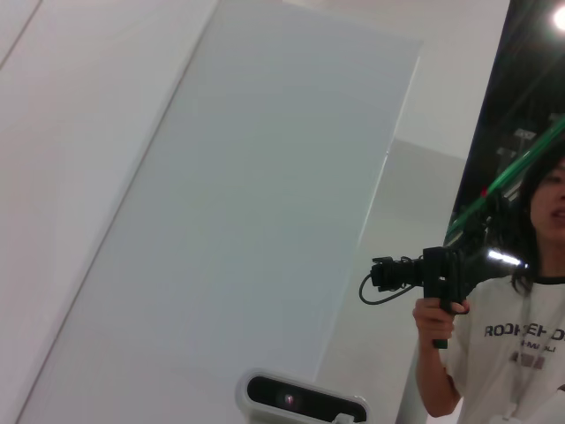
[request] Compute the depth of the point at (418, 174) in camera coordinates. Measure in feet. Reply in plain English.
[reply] The depth of the point at (418, 174) is 6.3 feet.
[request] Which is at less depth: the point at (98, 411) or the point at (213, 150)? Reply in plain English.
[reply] Of the point at (98, 411) and the point at (213, 150), nearest the camera position is the point at (98, 411).
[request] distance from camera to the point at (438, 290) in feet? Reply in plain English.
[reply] The point at (438, 290) sits 3.2 feet from the camera.
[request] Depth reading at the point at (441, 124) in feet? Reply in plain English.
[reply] The camera's distance to the point at (441, 124) comes out to 6.5 feet.
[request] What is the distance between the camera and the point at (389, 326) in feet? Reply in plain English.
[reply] In this image, the depth of the point at (389, 326) is roughly 5.7 feet.
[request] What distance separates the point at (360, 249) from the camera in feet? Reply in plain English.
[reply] Looking through the camera, the point at (360, 249) is about 6.0 feet away.
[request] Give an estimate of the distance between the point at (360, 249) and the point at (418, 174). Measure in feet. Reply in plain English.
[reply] The straight-line distance between the point at (360, 249) and the point at (418, 174) is 1.1 feet.
